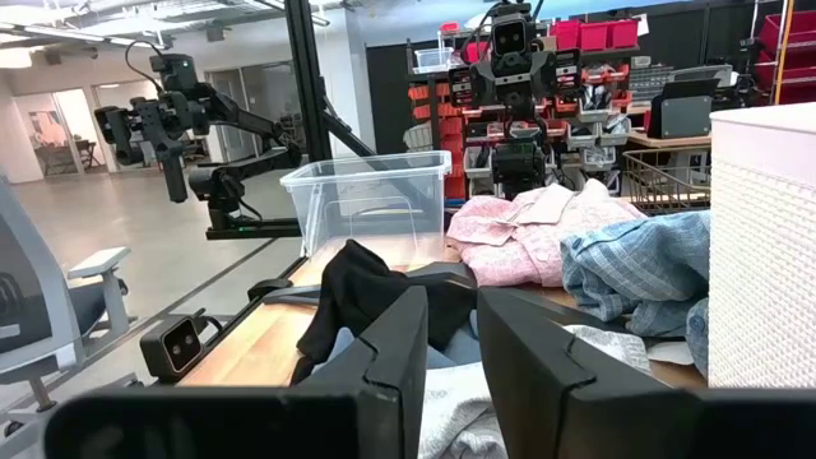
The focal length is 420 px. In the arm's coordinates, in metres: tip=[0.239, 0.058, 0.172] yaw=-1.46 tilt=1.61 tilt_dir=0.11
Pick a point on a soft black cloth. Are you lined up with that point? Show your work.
Soft black cloth: pixel (361, 287)
Spot straight below the gripper: below the image
Offset right in the image ≈ -0.065 m
Offset up in the image ≈ 0.236 m
Image right, in the arm's axes = (cos(yaw), sin(yaw)) = (cos(-1.46), sin(-1.46)) = (0.111, -0.994)
Image up, in the arm's axes = (-sin(yaw), cos(yaw)) = (0.994, 0.111)
Move = offset right * image right + offset up * image up = -0.065 * (0.111, -0.994) + 0.236 * (0.994, 0.111) = (0.227, 0.091) m
Target = tip + move = (0.239, 0.058) + (0.227, 0.091) = (0.466, 0.149) m
Length of the move = sqrt(0.227^2 + 0.091^2) = 0.245 m
Lined up (within 0.02 m)? 0.245 >= 0.02, so no
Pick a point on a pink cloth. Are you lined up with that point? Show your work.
Pink cloth: pixel (505, 233)
Spot straight below the gripper: below the image
Offset right in the image ≈ 0.094 m
Offset up in the image ≈ 0.385 m
Image right, in the arm's axes = (cos(yaw), sin(yaw)) = (cos(-1.46), sin(-1.46)) = (0.111, -0.994)
Image up, in the arm's axes = (-sin(yaw), cos(yaw)) = (0.994, 0.111)
Move = offset right * image right + offset up * image up = 0.094 * (0.111, -0.994) + 0.385 * (0.994, 0.111) = (0.393, -0.051) m
Target = tip + move = (0.239, 0.058) + (0.393, -0.051) = (0.632, 0.007) m
Length of the move = sqrt(0.393^2 + (-0.051)^2) = 0.396 m
Lined up (within 0.02 m)? 0.396 >= 0.02, so no
